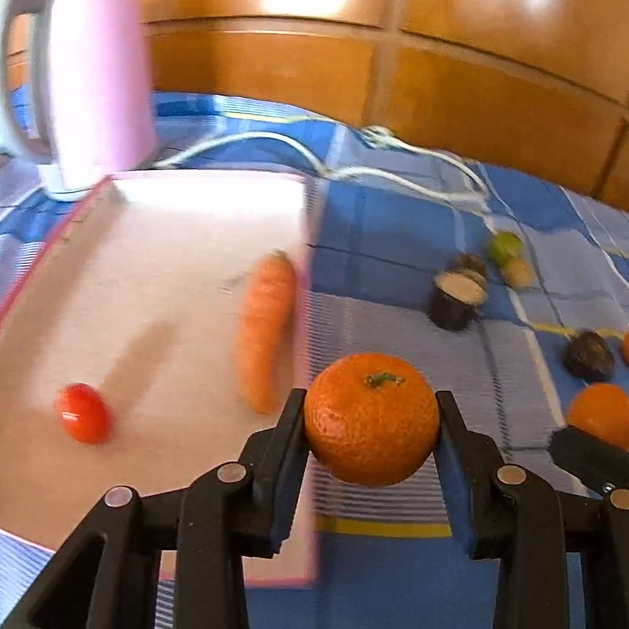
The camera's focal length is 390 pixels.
Stretching a string straight from the camera to each, which of the pink kettle or the small red tomato at x=82, y=409 needs more string?
The pink kettle
In a left-right flipped copy of this picture, which side would the carrot be on relative to the small red tomato at x=82, y=409, left or right?
Left
If the carrot is ranked as less distant from the camera than the small red tomato at x=82, y=409, is that ranking correct or wrong?
Wrong
After a left-right mirror of this image, would the pink kettle sit in the left or right half?
Right
In a swap of the carrot and the pink kettle, is the carrot's trip across the image toward the left or right?
Left
